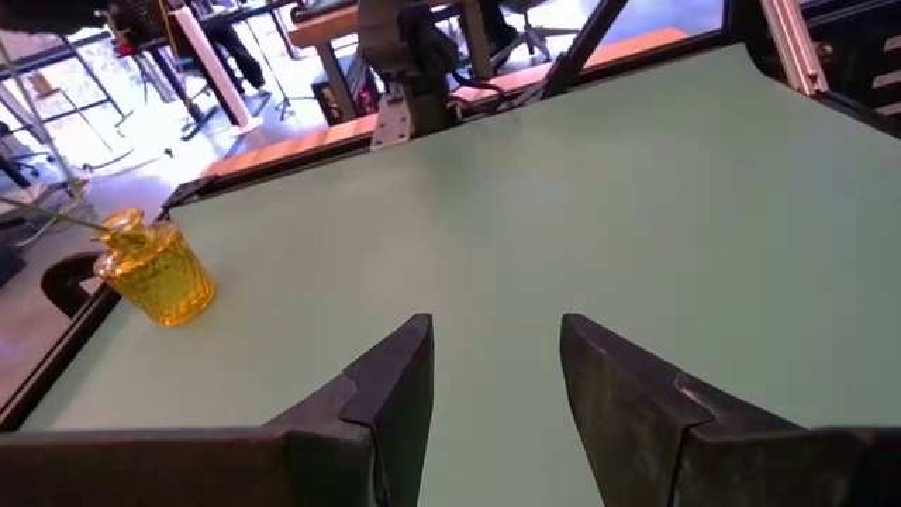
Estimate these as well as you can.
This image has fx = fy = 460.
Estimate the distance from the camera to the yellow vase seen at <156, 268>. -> Roughly 15.2 inches
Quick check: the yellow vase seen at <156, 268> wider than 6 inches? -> No
